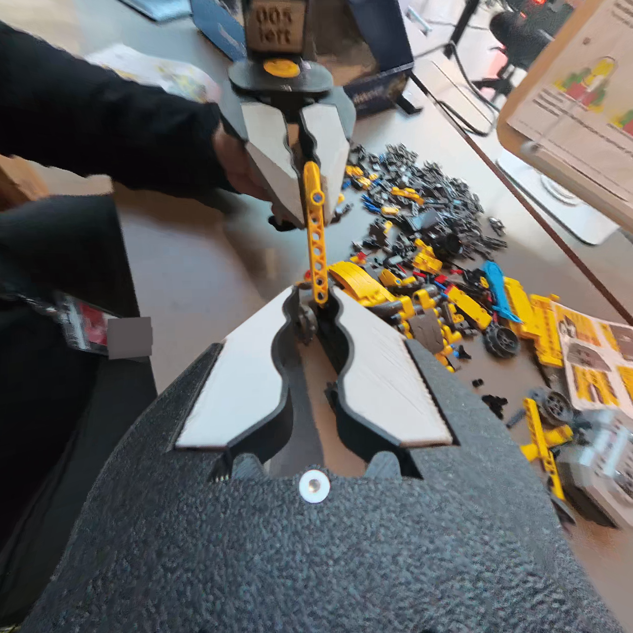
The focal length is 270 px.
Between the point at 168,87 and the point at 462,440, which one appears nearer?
the point at 462,440

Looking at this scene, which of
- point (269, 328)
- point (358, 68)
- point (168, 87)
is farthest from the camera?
point (358, 68)

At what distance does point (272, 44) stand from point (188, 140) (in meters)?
0.110

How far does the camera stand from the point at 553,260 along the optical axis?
1.323 ft

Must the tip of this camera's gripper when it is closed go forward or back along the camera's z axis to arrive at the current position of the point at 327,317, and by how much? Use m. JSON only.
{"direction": "forward", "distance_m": 0.091}

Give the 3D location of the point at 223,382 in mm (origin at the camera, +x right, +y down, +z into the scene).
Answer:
(-28, 20, 79)

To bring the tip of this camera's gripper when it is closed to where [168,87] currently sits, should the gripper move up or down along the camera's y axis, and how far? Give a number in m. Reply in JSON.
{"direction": "up", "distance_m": 0.303}

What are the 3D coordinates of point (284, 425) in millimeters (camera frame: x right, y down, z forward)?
(-9, 29, 72)

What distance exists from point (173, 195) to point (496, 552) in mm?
372

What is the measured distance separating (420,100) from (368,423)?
0.688 metres

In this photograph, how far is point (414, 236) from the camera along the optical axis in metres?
0.351

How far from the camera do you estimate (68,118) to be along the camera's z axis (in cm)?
24.2

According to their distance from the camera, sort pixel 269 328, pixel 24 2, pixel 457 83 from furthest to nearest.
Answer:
pixel 24 2 → pixel 457 83 → pixel 269 328

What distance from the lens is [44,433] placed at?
9.50 inches

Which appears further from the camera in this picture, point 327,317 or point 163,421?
point 327,317

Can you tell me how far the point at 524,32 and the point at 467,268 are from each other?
2.391 m

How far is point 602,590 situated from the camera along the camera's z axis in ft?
0.724

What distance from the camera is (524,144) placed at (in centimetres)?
38.7

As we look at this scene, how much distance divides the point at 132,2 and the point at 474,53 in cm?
350.3

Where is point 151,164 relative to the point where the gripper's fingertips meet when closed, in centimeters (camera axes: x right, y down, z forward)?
(-16.7, -14.0, 11.6)

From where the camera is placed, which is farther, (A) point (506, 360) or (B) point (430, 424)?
(A) point (506, 360)

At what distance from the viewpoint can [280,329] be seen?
0.334ft

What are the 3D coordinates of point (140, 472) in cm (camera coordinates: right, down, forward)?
(-3.8, 3.4, 5.7)

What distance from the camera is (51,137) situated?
0.824 feet

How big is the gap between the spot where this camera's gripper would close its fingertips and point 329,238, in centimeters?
19.6

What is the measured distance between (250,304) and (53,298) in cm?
20.9

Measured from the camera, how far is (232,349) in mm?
92
